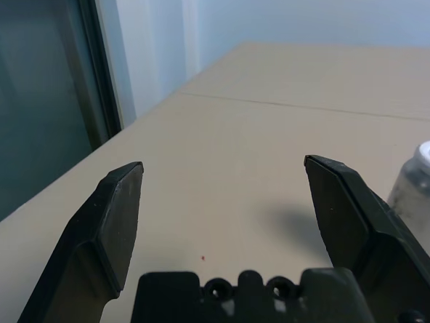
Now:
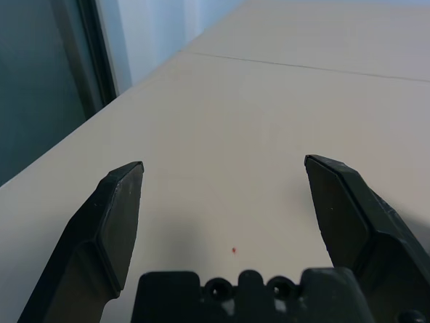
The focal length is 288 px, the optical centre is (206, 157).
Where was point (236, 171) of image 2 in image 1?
[220, 195]
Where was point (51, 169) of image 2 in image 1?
[61, 194]
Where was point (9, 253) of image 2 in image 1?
[24, 262]
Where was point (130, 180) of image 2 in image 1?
on the gripper
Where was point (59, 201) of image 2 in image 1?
[66, 220]
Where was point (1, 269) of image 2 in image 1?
[17, 275]
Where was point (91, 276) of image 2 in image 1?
on the gripper
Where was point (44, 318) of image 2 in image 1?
on the gripper
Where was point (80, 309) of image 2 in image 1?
on the gripper
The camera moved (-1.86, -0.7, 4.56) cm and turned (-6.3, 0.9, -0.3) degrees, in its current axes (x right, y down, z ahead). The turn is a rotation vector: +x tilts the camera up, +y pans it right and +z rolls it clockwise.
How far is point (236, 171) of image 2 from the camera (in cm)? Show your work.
In image 1: (220, 195)
Lens distortion: small
Corrected for the turn = (220, 195) rotated by (6.3, -0.9, 0.3) degrees = (215, 163)
Disparity in x = 215 - 236 = -21 px
Pixels from centre = 215 - 206 = 9 px
Depth = (focal length * move right - pixels from centre * move ahead) / disparity = (288 * (-1.86) - 9 * 4.56) / (-21) = (-535.68 - 41.04) / (-21) = -576.72 / (-21) = 27.5 cm
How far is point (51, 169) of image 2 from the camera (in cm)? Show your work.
In image 1: (61, 194)
Lens distortion: small
Corrected for the turn = (61, 194) rotated by (6.3, -0.9, 0.3) degrees = (56, 162)
Disparity in y = 162 - 169 = -7 px, too small to triangulate
Depth by eye ≈ 28.9 cm
